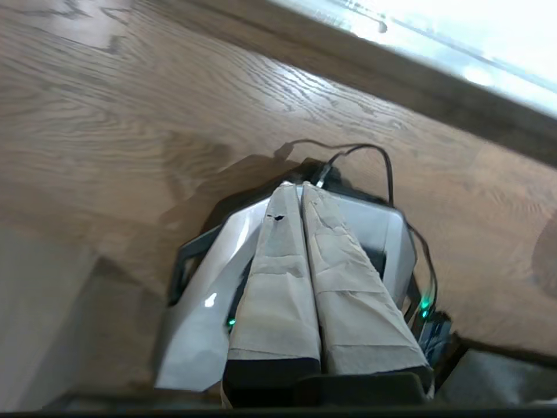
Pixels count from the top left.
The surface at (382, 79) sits 929 mm from the camera.
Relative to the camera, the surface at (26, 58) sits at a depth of 813 mm.
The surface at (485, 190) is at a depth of 1098 mm.
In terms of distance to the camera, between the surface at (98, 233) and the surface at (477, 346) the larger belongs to the surface at (477, 346).
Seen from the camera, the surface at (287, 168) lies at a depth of 987 mm.
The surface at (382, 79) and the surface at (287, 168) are 314 mm apart.
